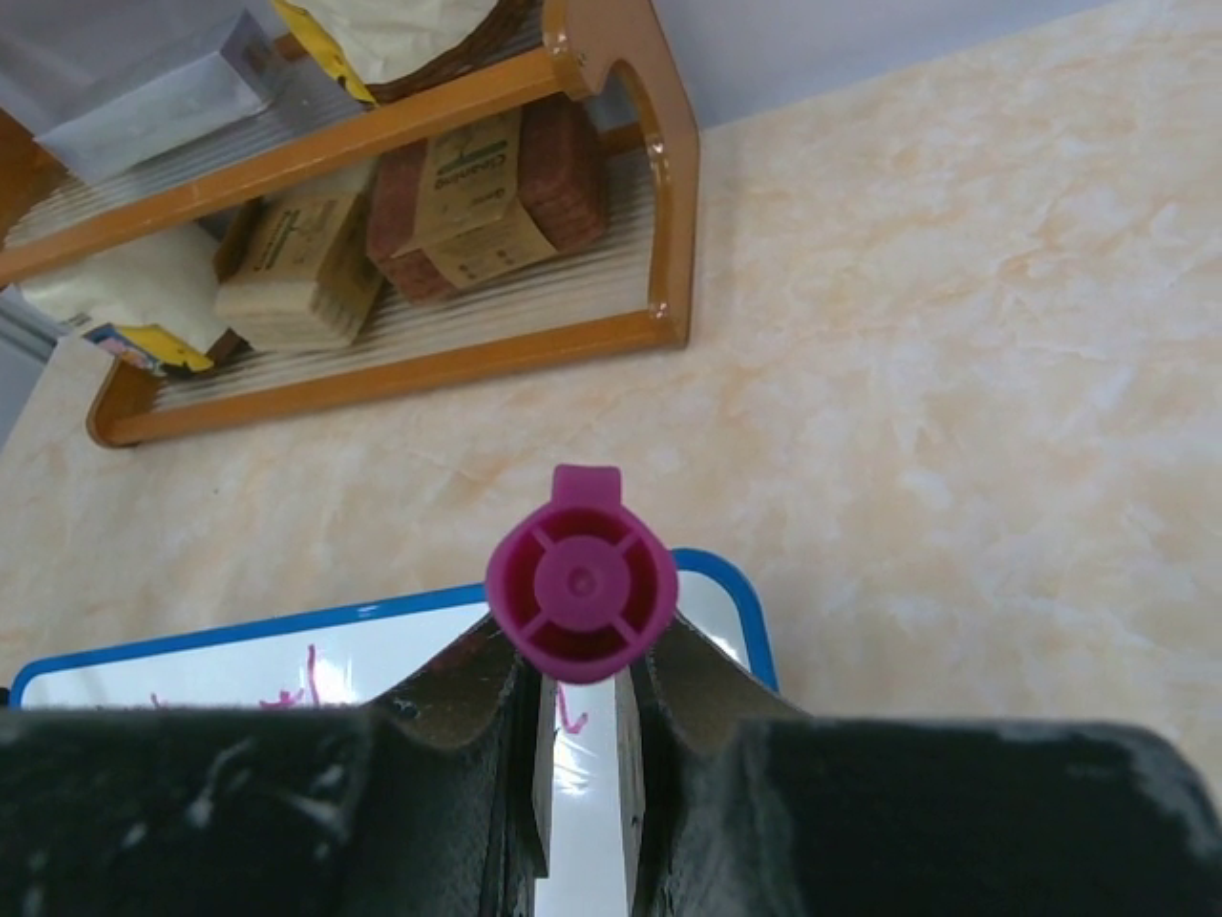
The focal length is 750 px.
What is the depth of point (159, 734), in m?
0.034
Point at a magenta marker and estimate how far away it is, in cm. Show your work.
Location: (583, 583)
Edge pixels: (499, 624), (648, 531)
Size in pixels = sqrt((648 - 499)^2 + (624 - 531)^2) = 176 px
True size: about 1.7 cm
Depth = focal length * true size / size in pixels = 750 * 1.7 / 176 = 7.2 cm
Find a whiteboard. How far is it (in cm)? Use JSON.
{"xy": [346, 654], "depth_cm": 24.5}
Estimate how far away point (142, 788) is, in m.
0.032
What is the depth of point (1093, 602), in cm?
28.3
